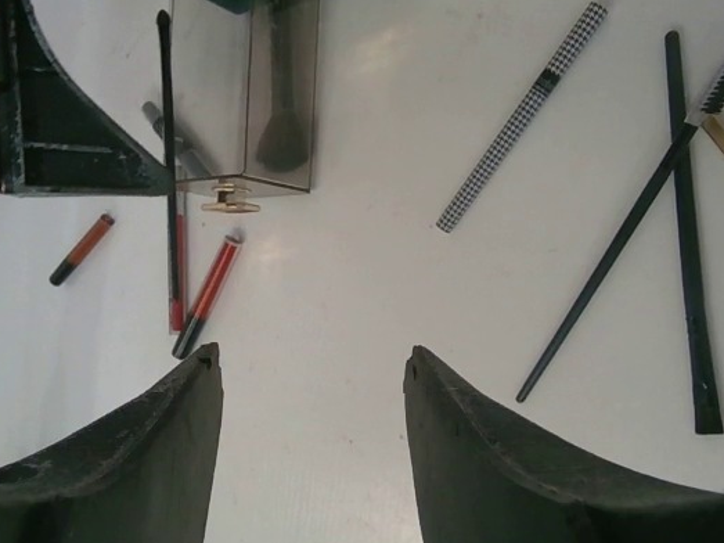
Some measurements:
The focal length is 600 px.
In the frame, which way do you look from the black brush at column 719, row 92 to find the black pencil at column 708, row 410: down or up?
[A] up
[B] down
Answer: B
Which way in the image, up or down, should the robot move the black pencil at column 708, row 410 to put it at the houndstooth pencil at column 589, row 22?
[A] up
[B] down
Answer: A
which direction should the gripper slide sideways so it gets farther from the houndstooth pencil at column 589, row 22?
[A] right
[B] left
Answer: B
Seen in the photo, is the black brush at column 719, row 92 positioned left or right of the houndstooth pencil at column 589, row 22?
[A] right
[B] left
Answer: A
